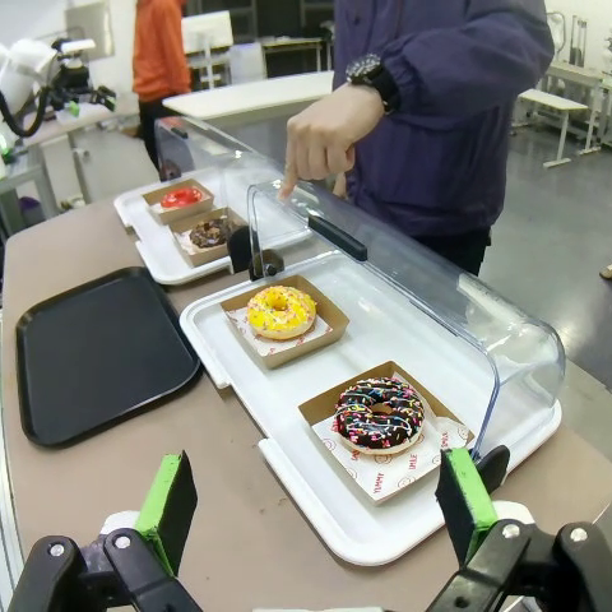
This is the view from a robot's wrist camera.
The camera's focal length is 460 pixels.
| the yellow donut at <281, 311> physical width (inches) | 4 |
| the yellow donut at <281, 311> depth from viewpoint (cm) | 61 |
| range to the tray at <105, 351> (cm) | 60 |
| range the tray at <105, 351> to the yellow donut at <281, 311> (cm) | 27 |
